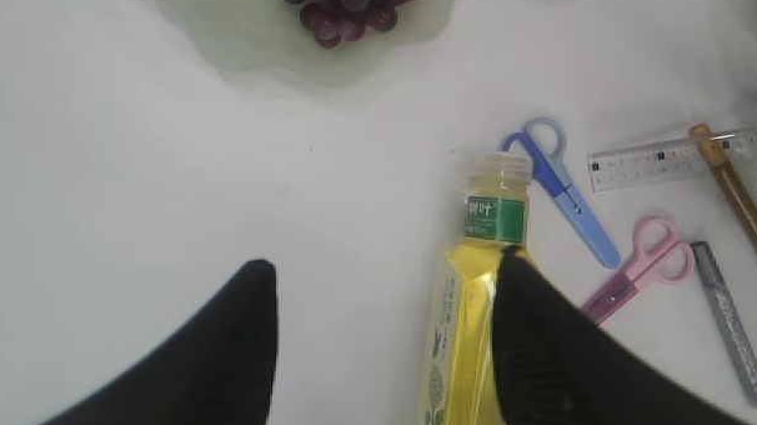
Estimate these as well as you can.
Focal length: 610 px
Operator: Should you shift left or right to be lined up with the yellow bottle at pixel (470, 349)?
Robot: I'd say right.
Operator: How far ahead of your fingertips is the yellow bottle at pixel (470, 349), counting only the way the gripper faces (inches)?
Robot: Something like 8.2in.
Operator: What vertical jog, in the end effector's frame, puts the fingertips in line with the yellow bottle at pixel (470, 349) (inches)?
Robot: Go 7.2in down.
